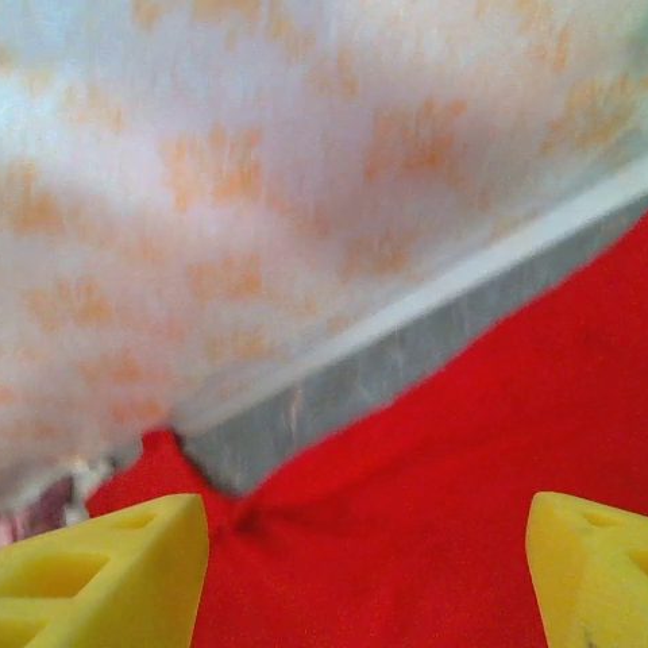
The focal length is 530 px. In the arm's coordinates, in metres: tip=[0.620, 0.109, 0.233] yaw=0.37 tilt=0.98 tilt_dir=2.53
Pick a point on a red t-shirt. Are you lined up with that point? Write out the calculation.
Red t-shirt: pixel (535, 407)
Going straight down, the gripper lands at: (647, 499)
Offset right in the picture: about -0.048 m
Offset up in the picture: about 0.047 m
Picture right, in the arm's axes = (cos(yaw), sin(yaw)) = (cos(0.37), sin(0.37)) = (0.932, 0.362)
Picture up, in the arm's axes = (-sin(yaw), cos(yaw)) = (-0.362, 0.932)
Move = offset right * picture right + offset up * picture up = -0.048 * (0.932, 0.362) + 0.047 * (-0.362, 0.932) = (-0.062, 0.026) m
Target = tip + move = (0.620, 0.109) + (-0.062, 0.026) = (0.558, 0.135) m
Length of the move = sqrt((-0.062)^2 + 0.026^2) = 0.067 m
Lined up (within 0.02 m)? 0.067 >= 0.02, so no
